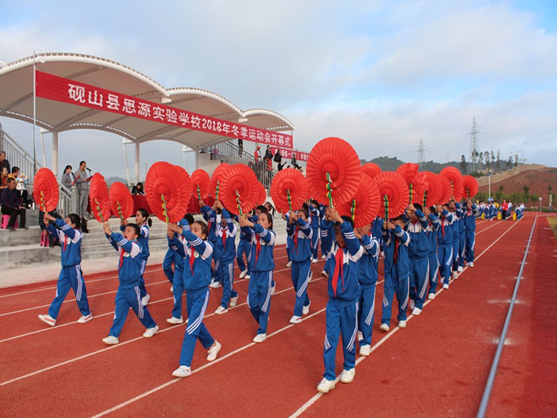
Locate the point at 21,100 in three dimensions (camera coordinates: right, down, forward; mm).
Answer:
(-8727, -3685, 12844)

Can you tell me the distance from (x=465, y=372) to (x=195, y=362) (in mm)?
3169

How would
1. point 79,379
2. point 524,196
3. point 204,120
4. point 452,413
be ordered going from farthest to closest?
point 524,196 → point 204,120 → point 79,379 → point 452,413

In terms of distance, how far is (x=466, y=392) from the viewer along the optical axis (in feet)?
12.8

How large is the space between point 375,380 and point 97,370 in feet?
10.5

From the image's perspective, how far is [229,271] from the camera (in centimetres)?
690

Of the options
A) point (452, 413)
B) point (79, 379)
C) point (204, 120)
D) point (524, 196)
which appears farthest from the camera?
point (524, 196)

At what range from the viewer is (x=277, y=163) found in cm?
2330

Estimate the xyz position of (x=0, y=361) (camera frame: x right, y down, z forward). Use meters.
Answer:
(-3.44, 1.89, 4.69)

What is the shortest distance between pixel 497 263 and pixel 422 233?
7.02 m

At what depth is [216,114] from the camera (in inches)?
762

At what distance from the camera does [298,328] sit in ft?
19.1

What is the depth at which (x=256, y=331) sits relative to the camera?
5.67 m

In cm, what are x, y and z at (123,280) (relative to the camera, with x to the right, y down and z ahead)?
(-211, 96, 513)

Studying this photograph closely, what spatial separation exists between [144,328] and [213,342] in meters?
1.73

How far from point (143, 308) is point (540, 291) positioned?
312 inches

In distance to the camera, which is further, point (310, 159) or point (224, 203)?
point (224, 203)

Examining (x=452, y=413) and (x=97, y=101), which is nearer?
(x=452, y=413)

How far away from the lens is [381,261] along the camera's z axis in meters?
11.5

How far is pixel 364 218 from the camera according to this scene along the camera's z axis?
411 centimetres

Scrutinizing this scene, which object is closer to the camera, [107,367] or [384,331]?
[107,367]

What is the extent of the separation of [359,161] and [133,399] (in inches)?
128

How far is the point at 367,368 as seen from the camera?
4.48 m
